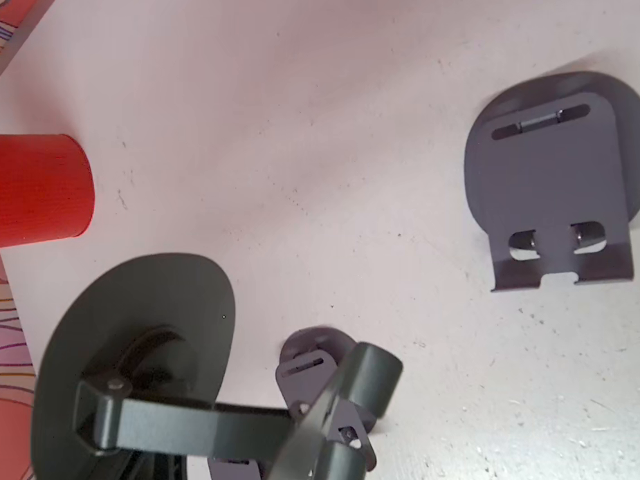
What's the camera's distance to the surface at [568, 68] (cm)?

26.0cm.

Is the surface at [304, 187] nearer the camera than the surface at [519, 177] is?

No.

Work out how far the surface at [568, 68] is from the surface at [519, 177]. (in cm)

5.5cm.

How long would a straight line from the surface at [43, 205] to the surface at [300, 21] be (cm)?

30.0cm.

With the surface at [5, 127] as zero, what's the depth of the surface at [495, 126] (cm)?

-30.5cm.

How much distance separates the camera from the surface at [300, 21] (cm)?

33.4cm.

